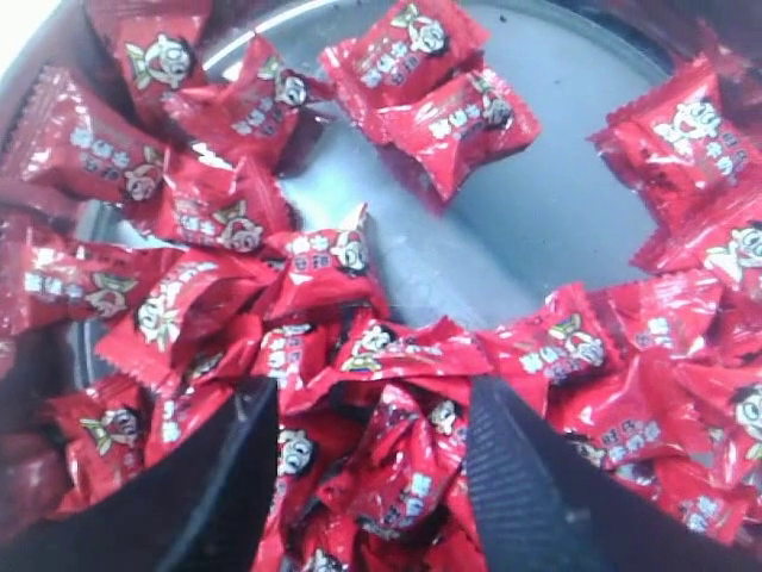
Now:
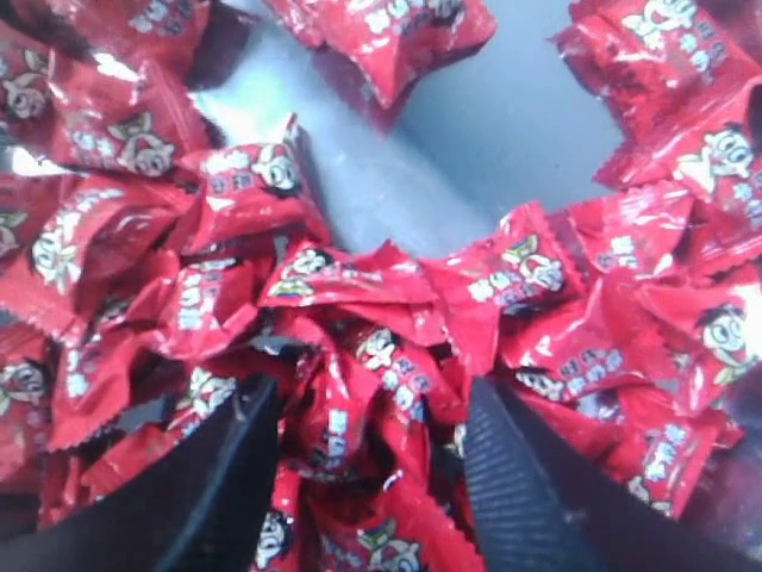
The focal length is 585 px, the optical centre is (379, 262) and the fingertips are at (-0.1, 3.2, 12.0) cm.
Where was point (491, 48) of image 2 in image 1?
[536, 147]
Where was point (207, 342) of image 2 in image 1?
[293, 400]
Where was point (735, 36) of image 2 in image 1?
[757, 142]
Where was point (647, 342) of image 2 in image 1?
[682, 416]
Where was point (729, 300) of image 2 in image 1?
[758, 381]
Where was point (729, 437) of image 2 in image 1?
[759, 512]
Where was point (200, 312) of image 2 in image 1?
[286, 373]
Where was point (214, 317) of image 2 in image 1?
[299, 378]
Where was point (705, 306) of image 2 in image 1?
[736, 385]
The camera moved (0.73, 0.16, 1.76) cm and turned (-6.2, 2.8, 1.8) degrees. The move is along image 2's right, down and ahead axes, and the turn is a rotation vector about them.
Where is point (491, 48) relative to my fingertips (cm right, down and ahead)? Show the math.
Match in image 1: (536, 147)
Lens distortion: small
With the camera's turn undone = (536, 147) rotated by (6.2, -2.8, -1.8) degrees = (505, 77)
Parallax in y = 77 - 48 = 29 px
Pixels from centre = 77 - 262 = -185 px
Depth = (focal length * move down - pixels from centre * move ahead) / parallax = (585 * 0.16 - (-185) * 1.76) / 29 = (93.6 - (-325.6)) / 29 = 419.2 / 29 = 14.5 cm
Right of the camera = (x - centre x) * depth / focal length = (491 - 379) * 14.5 / 585 = 2.8 cm
Down from the camera = (y - centre y) * depth / focal length = (48 - 262) * 14.5 / 585 = -5.3 cm
Offset = (right, down, depth) - fingertips = (2.8, -5.3, 14.5) - (-0.1, 3.2, 12.0) = (2.9, -8.5, 2.5) cm
If I closed now, would that point be between the fingertips? no
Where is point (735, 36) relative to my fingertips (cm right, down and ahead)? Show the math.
Match in image 1: (757, 142)
Lens distortion: small
With the camera's turn undone = (757, 142) rotated by (6.2, -2.8, -1.8) degrees = (723, 67)
Parallax in y = 67 - 36 = 31 px
Pixels from centre = 67 - 262 = -195 px
Depth = (focal length * move down - pixels from centre * move ahead) / parallax = (585 * 0.16 - (-195) * 1.76) / 31 = (93.6 - (-343.2)) / 31 = 436.8 / 31 = 14.1 cm
Right of the camera = (x - centre x) * depth / focal length = (735 - 379) * 14.1 / 585 = 8.6 cm
Down from the camera = (y - centre y) * depth / focal length = (36 - 262) * 14.1 / 585 = -5.4 cm
Offset = (right, down, depth) - fingertips = (8.6, -5.4, 14.1) - (-0.1, 3.2, 12.0) = (8.7, -8.6, 2.1) cm
If I closed now, would that point be between the fingertips? no
